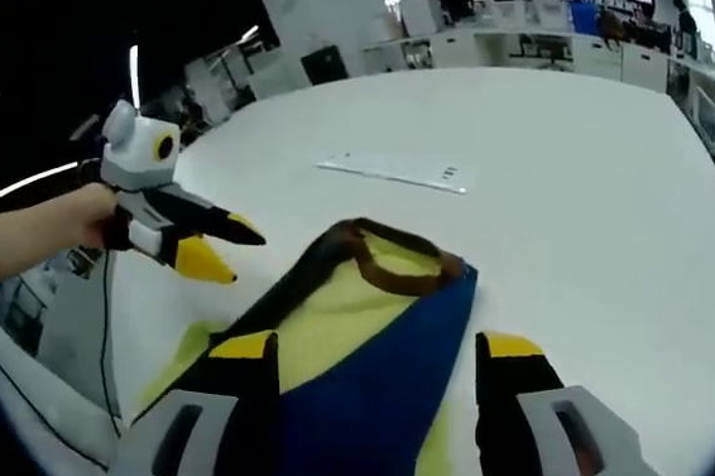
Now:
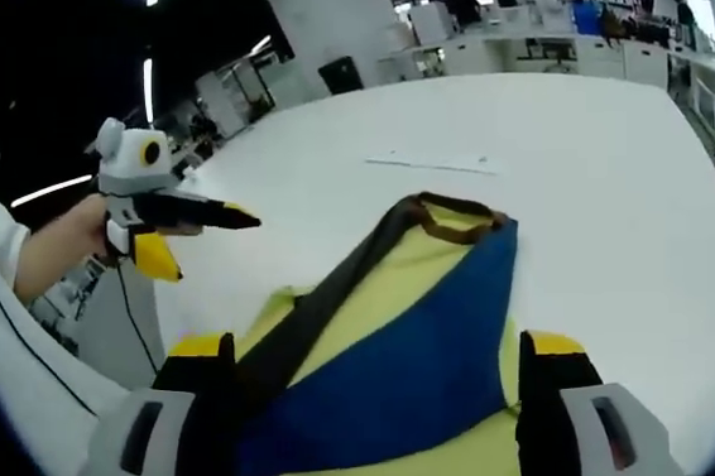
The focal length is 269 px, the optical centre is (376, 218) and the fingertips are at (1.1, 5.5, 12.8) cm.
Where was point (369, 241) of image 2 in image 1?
[290, 276]
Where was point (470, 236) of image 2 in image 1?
[413, 286]
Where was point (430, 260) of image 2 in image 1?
[363, 309]
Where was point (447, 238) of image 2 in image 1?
[383, 285]
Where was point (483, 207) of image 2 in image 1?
[431, 246]
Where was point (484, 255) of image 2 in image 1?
[429, 313]
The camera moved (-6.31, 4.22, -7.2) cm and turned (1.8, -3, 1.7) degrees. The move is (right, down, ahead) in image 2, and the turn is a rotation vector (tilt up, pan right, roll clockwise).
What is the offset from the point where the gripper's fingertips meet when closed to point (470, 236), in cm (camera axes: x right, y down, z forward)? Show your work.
Match in image 1: (413, 286)
Lens distortion: small
With the camera's turn undone = (413, 286) rotated by (-1.8, 3, -1.7) degrees = (430, 294)
Shift in y = 294 - 236 = 58 px
Pixels from centre = 294 - 218 = 76 px
Depth = (focal length × move down - pixels from centre × move ahead) / shift = (269 × 4.22 - 76 × (-7.2)) / 58 = (1135.18 - (-547.2)) / 58 = 1682.38 / 58 = 29.0 cm
Right of the camera ≈ 10.7 cm
Down from the camera ≈ 2.0 cm
Offset = (right, down, depth) - fingertips = (10.7, 2.0, 29.0) - (1.1, 5.5, 12.8) = (9.6, -3.5, 16.2) cm
Between the fingers? no
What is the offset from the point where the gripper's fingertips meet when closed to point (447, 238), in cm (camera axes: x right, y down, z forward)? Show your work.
Match in image 1: (383, 285)
Lens distortion: small
With the camera's turn undone = (383, 285) rotated by (-1.8, 3, -1.7) degrees = (399, 294)
Shift in y = 294 - 238 = 56 px
Pixels from centre = 294 - 218 = 76 px
Depth = (focal length × move down - pixels from centre × move ahead) / shift = (269 × 4.22 - 76 × (-7.2)) / 56 = (1135.18 - (-547.2)) / 56 = 1682.38 / 56 = 30.0 cm
Right of the camera ≈ 8.2 cm
Down from the camera ≈ 2.2 cm
Offset = (right, down, depth) - fingertips = (8.2, 2.2, 30.0) - (1.1, 5.5, 12.8) = (7.1, -3.3, 17.2) cm
Between the fingers? no
